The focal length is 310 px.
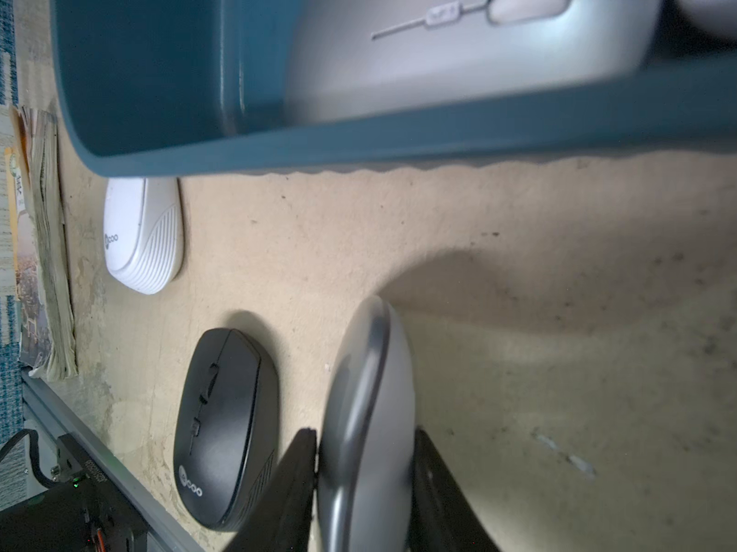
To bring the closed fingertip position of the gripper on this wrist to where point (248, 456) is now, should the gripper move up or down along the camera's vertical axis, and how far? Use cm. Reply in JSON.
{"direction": "down", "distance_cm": 2.6}

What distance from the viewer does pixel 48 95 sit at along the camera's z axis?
1.077ft

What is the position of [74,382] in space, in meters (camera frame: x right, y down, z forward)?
(-0.326, 0.110, 0.337)

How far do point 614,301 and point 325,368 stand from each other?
0.348 ft

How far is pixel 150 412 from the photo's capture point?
23.7 centimetres

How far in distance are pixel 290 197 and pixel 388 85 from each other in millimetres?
75

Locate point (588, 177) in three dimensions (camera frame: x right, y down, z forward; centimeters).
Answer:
(5.9, -2.5, 8.5)

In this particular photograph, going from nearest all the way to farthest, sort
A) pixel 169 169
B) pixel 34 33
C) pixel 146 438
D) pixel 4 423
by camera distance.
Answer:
pixel 169 169 < pixel 146 438 < pixel 34 33 < pixel 4 423

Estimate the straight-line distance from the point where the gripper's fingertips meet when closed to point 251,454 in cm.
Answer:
7.3

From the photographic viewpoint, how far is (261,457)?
0.145m

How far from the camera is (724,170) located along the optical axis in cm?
7.2

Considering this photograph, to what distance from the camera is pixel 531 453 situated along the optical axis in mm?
96

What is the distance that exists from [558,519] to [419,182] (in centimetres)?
10.6

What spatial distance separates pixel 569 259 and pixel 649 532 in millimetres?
69

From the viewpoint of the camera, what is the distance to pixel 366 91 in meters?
0.087

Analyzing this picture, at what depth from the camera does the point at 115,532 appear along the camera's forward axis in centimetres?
26.0

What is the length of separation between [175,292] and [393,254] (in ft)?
0.548

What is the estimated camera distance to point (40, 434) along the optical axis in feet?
1.397

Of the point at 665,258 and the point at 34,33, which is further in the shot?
the point at 34,33

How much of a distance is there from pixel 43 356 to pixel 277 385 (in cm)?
38.1

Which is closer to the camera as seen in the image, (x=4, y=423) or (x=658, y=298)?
(x=658, y=298)

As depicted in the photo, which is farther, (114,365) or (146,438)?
(114,365)

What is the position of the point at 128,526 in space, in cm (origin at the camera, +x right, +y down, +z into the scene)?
(-19.3, 18.8, 24.6)

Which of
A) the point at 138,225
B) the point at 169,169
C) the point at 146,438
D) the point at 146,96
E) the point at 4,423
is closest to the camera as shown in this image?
the point at 169,169

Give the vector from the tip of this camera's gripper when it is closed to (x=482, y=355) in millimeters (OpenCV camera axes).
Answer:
(39, -26, 7)

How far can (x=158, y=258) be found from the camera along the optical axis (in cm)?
18.1

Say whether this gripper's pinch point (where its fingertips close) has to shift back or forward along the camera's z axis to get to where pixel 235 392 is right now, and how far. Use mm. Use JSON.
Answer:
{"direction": "forward", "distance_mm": 47}
